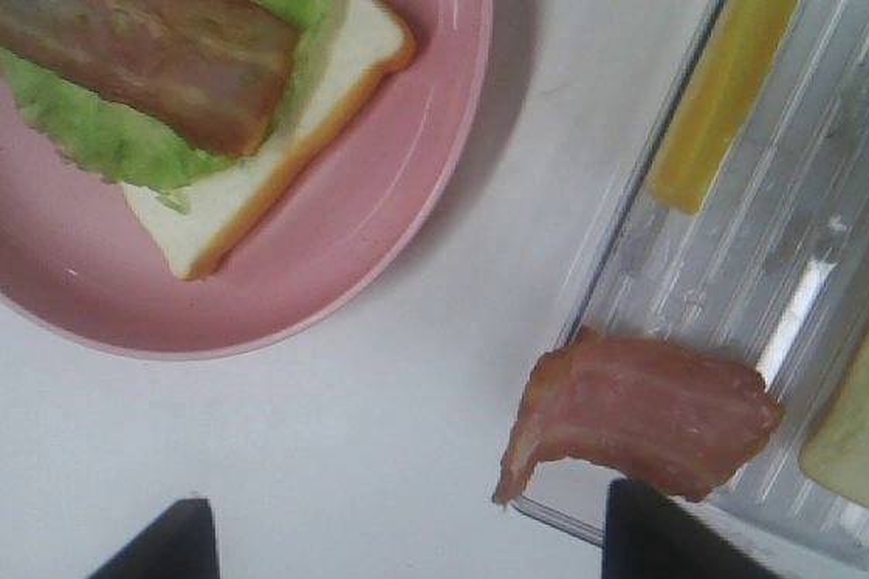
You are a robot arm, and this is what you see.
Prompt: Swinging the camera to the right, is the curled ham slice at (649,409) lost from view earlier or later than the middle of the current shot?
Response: later

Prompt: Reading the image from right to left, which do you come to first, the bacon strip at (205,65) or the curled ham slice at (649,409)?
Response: the curled ham slice

